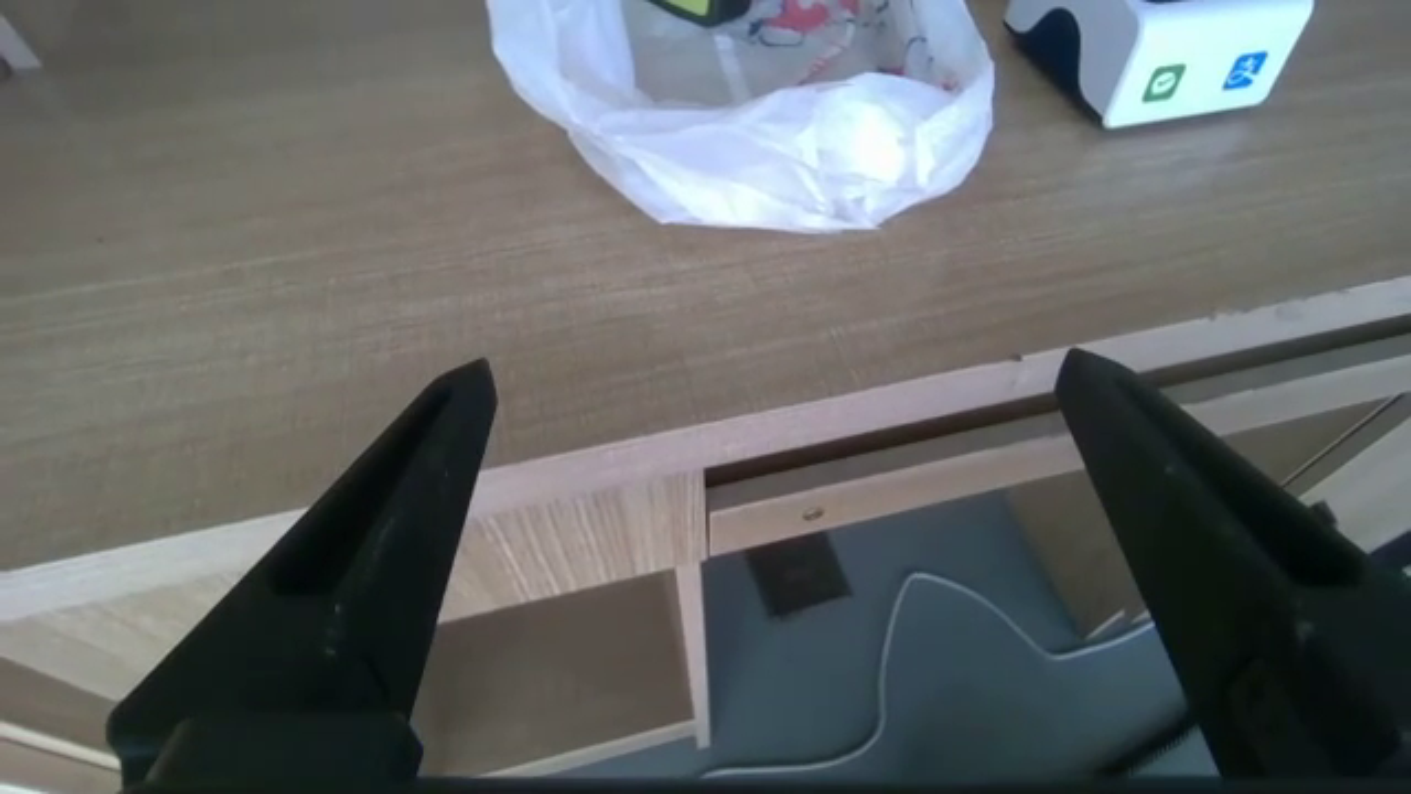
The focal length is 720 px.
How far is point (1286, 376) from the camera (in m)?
0.377
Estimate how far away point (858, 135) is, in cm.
26.1
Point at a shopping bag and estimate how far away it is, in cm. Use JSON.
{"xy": [750, 111], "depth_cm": 25.4}
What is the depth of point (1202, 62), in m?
0.344
